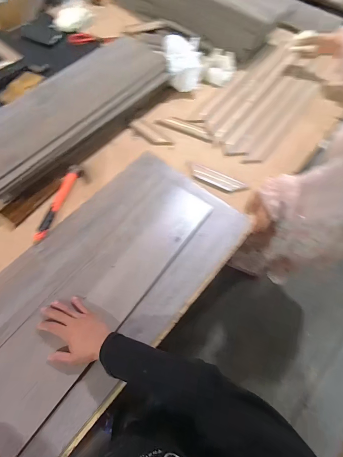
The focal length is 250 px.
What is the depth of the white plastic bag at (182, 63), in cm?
85.7
